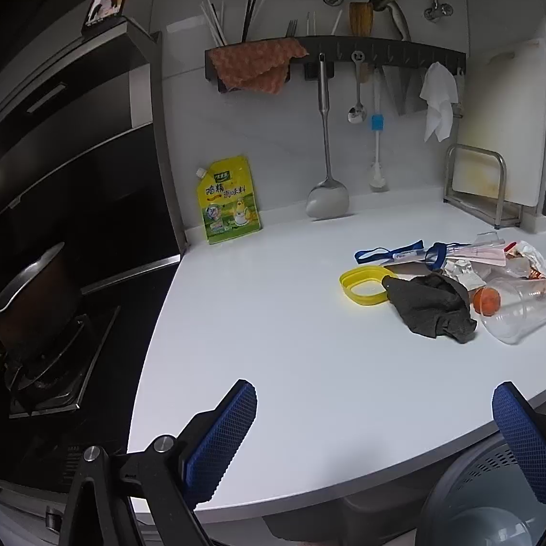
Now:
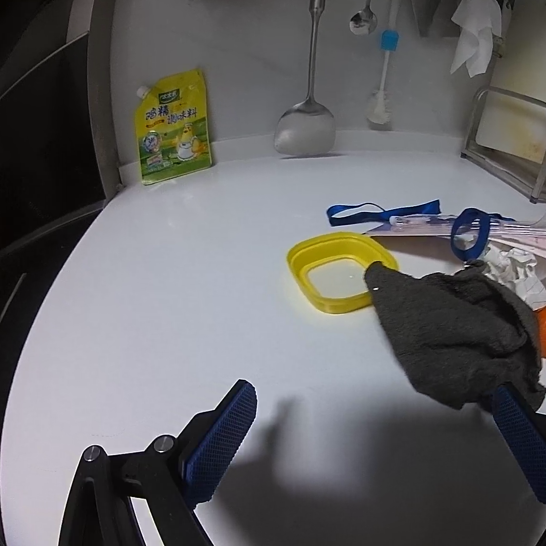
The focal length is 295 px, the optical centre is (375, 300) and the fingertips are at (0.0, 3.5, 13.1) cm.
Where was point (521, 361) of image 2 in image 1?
[462, 311]
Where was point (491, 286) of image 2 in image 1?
[441, 278]
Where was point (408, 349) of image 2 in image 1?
[405, 311]
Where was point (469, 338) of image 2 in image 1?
[432, 301]
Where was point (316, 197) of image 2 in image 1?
[342, 247]
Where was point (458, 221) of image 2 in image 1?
[428, 251]
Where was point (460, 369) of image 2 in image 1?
[431, 318]
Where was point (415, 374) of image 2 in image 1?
[411, 324]
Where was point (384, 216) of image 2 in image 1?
[389, 254]
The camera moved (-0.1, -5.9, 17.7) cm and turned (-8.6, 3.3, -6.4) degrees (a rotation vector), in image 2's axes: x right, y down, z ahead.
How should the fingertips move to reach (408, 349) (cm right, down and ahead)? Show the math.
Match in image 1: (405, 311)
Lens distortion: small
Corrected for the turn = (405, 311) rotated by (8.6, -3.3, 6.4) degrees = (389, 269)
Disparity in y = 269 − 349 = -80 px
Pixels from centre = 269 − 300 = -31 px
Depth = (focal length × move down − pixels from centre × move ahead) ÷ disparity = (295 × (-5.9) − (-31) × 17.7) ÷ (-80) = (-1740.5 − (-548.7)) ÷ (-80) = -1191.8 ÷ (-80) = 14.9 cm
Right of the camera = (x − centre x) × depth ÷ focal length = (408 − 375) × 14.9 ÷ 295 = 1.7 cm
Down from the camera = (y − centre y) × depth ÷ focal length = (349 − 300) × 14.9 ÷ 295 = 2.5 cm
Offset = (right, down, depth) − fingertips = (1.7, 2.5, 14.9) − (0.0, 3.5, 13.1) = (1.7, -1.0, 1.8) cm
If I closed now, would that point be between the fingertips? no
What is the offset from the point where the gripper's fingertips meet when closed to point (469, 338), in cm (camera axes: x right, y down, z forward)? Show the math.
Match in image 1: (432, 301)
Lens distortion: small
Corrected for the turn = (432, 301) rotated by (8.6, -3.3, 6.4) degrees = (417, 262)
Disparity in y = 262 − 338 = -76 px
Pixels from centre = 262 − 300 = -38 px
Depth = (focal length × move down − pixels from centre × move ahead) ÷ disparity = (295 × (-5.9) − (-38) × 17.7) ÷ (-76) = (-1740.5 − (-672.6)) ÷ (-76) = -1067.9 ÷ (-76) = 14.1 cm
Right of the camera ≈ 4.7 cm
Down from the camera ≈ 1.9 cm
Offset = (right, down, depth) − fingertips = (4.7, 1.9, 14.1) − (0.0, 3.5, 13.1) = (4.7, -1.6, 1.0) cm
If I closed now, would that point be between the fingertips? maybe
